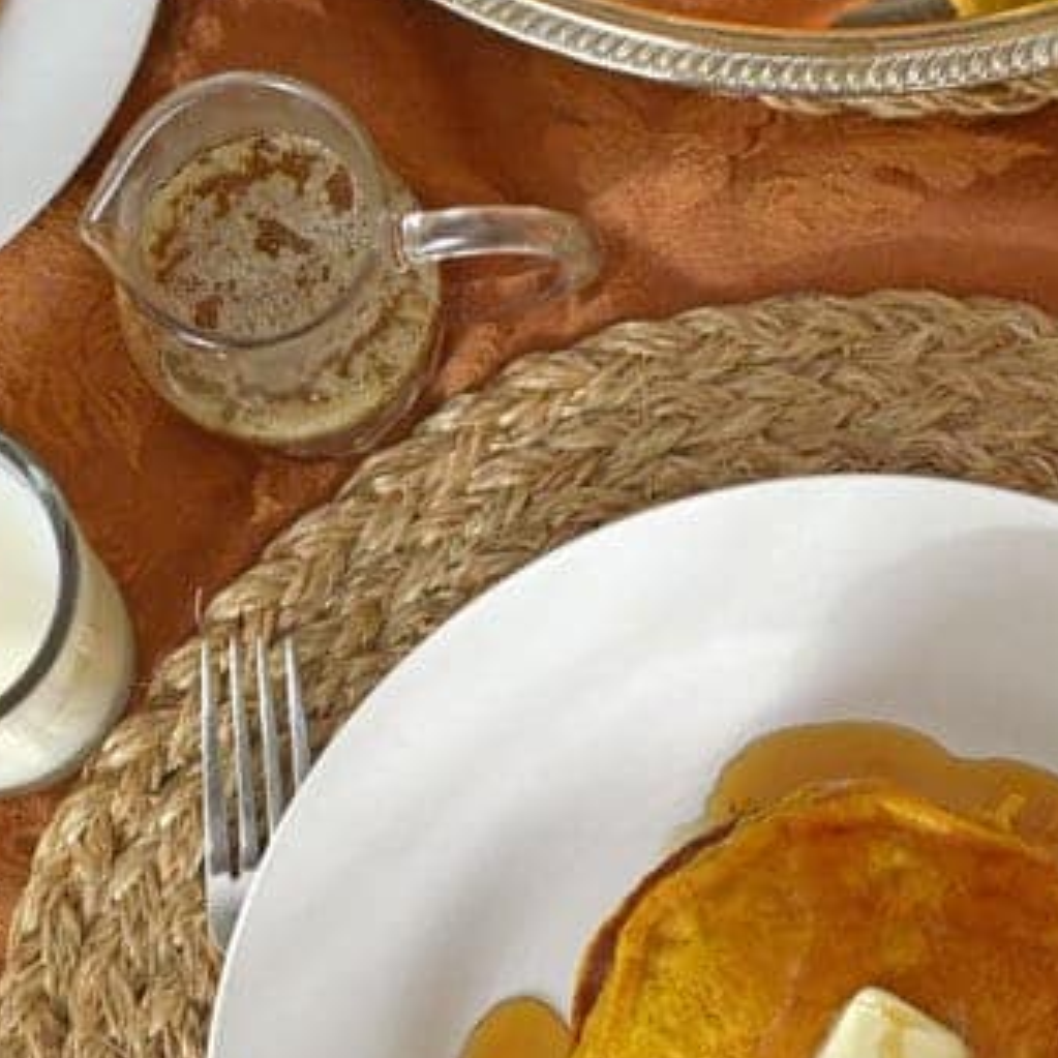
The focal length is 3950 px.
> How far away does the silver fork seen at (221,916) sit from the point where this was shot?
around 76.5 centimeters
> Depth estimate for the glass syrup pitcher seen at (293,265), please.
around 80.5 centimeters
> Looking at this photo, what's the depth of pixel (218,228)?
around 80.5 centimeters
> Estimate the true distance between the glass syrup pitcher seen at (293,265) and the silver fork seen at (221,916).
around 13.6 centimeters
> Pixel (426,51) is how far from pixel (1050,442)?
around 15.6 centimeters
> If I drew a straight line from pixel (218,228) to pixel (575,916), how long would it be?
around 15.9 centimeters
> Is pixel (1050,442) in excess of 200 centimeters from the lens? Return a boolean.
false
